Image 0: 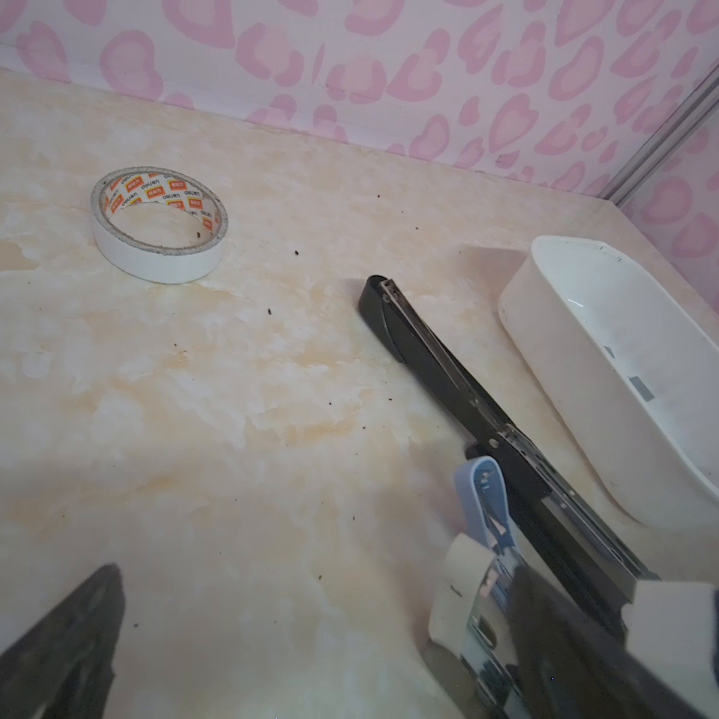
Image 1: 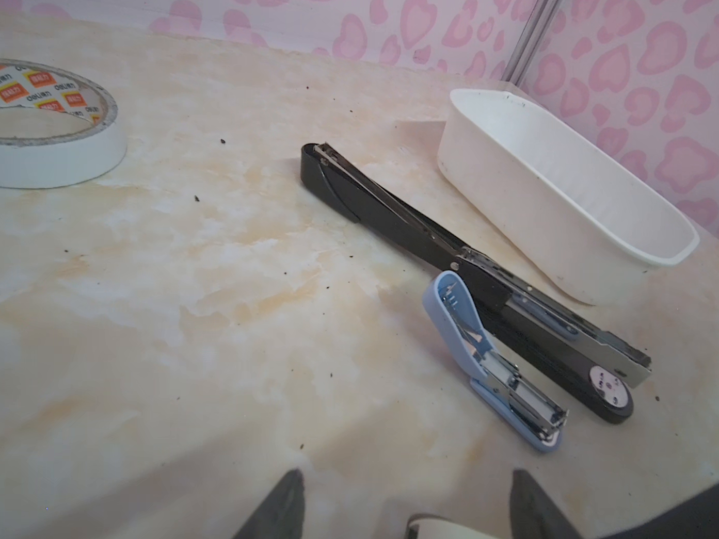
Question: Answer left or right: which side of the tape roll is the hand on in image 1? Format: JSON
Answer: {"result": "right"}

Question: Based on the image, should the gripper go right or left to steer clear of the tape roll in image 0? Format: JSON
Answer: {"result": "right"}

